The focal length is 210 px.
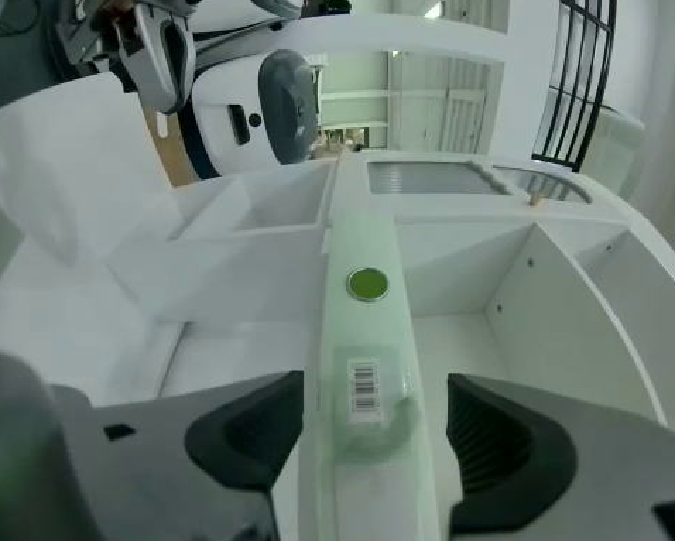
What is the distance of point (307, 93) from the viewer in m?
0.768

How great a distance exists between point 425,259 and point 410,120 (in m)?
3.807

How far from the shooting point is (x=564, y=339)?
182mm

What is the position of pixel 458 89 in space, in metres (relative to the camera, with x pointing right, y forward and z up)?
(1.202, 1.597, 1.929)

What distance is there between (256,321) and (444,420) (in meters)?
0.415

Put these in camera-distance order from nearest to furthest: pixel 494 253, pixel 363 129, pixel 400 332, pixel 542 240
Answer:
1. pixel 400 332
2. pixel 542 240
3. pixel 494 253
4. pixel 363 129

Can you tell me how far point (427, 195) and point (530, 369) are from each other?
330mm

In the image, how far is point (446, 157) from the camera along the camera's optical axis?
1.373 ft

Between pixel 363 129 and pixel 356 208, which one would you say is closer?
pixel 356 208

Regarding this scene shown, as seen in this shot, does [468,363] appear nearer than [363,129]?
Yes

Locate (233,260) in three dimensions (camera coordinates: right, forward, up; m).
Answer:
(-0.168, 0.336, 0.015)

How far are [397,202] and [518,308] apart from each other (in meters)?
0.278

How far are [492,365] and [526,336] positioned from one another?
9.2cm

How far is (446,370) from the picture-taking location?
13.30 inches

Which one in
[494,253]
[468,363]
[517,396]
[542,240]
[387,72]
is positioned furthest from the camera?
[387,72]

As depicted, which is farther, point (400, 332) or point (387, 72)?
point (387, 72)

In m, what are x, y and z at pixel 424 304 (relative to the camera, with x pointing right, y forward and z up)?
(0.168, 0.391, -0.068)

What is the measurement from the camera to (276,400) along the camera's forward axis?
0.239 feet

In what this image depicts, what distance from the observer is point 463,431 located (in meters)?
0.063

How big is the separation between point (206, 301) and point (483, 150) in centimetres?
203.7

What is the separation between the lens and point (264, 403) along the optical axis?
0.221ft

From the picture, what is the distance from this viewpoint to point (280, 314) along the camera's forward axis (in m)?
0.441

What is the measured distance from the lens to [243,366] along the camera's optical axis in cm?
40.7
